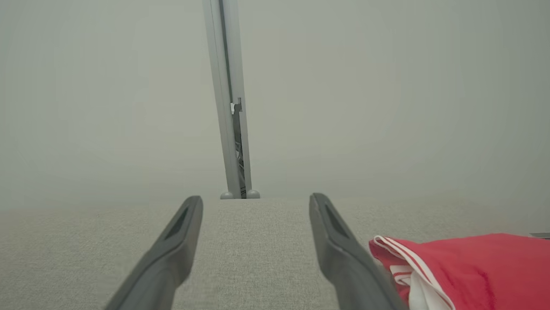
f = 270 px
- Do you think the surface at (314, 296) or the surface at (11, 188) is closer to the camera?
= surface at (314, 296)
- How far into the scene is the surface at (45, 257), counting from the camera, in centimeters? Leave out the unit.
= 30.6
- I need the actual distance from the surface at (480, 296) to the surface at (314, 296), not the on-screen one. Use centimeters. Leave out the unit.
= 12.8
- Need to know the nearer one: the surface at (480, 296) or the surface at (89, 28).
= surface at (480, 296)
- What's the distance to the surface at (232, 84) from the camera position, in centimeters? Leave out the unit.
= 66.2
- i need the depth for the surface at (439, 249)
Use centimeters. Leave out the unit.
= 23.6
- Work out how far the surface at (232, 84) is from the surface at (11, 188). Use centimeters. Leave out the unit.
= 76.3
